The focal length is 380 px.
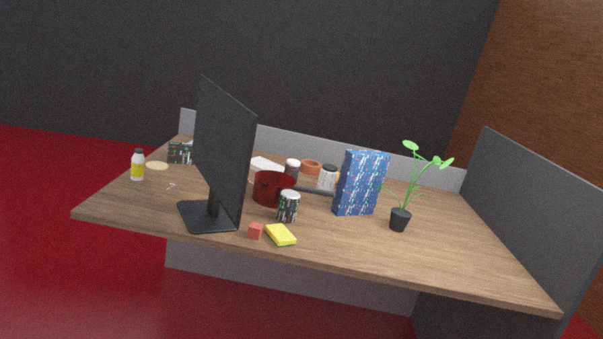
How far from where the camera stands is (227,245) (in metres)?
1.19

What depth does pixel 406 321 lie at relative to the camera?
2404 millimetres

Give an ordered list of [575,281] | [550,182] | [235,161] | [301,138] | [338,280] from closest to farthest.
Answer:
[235,161] → [575,281] → [550,182] → [301,138] → [338,280]

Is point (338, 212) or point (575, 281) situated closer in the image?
point (575, 281)

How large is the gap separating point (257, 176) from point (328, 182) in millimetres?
324

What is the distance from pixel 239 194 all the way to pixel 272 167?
783 mm

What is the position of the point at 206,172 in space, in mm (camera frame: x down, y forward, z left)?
(10, 1304, 329)

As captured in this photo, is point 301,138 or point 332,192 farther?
point 301,138

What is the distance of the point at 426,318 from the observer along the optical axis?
86.98 inches

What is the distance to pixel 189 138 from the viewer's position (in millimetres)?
2043

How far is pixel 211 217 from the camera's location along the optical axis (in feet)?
4.23

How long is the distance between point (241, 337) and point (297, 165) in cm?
102.1

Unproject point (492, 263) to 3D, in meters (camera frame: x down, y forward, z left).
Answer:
(0.358, 1.438, -0.730)

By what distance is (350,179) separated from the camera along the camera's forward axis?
1481 mm

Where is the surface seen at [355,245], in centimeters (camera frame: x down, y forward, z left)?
(27.2, 134.1, -19.3)

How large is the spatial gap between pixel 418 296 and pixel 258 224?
1561 mm

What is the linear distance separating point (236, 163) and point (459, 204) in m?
1.38

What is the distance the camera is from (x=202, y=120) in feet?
4.40

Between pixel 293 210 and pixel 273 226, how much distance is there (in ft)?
0.35

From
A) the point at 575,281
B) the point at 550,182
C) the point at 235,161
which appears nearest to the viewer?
the point at 235,161

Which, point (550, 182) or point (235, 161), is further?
point (550, 182)

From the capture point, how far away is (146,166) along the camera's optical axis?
158.3 centimetres

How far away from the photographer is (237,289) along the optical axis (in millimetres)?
2346
